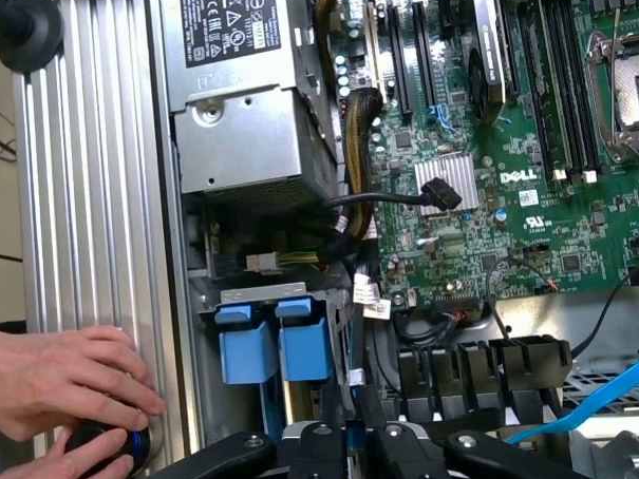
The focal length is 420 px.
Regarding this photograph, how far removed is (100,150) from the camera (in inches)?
16.24

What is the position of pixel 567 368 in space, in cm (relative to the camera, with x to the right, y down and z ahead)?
(14.3, 7.5, 23.7)

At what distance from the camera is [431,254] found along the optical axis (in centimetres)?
32.7

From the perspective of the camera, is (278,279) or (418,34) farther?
(418,34)

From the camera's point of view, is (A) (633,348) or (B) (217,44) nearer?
(B) (217,44)

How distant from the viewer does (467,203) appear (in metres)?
0.316

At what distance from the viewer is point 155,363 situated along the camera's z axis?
0.387 meters

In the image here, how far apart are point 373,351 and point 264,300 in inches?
6.35

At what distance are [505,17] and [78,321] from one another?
46.8cm

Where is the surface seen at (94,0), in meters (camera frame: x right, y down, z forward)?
(-0.230, -0.244, 0.421)

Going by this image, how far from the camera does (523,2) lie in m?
0.320

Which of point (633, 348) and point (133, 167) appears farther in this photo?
point (133, 167)

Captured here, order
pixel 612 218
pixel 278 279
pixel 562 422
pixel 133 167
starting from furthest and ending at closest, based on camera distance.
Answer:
pixel 133 167, pixel 612 218, pixel 278 279, pixel 562 422

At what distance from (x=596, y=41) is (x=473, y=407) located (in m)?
0.288

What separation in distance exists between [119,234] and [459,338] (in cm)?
32.6

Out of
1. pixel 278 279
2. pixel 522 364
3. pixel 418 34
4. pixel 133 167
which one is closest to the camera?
pixel 522 364

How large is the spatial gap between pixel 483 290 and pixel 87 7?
46.9 centimetres

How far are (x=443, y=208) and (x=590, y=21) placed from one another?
20.1 centimetres

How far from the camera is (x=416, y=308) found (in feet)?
1.073

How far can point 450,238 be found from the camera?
32.5 centimetres

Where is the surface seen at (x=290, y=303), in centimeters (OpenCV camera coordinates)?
(-1.4, 3.1, 20.3)

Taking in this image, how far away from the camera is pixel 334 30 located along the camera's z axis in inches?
13.73

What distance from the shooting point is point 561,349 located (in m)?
0.240
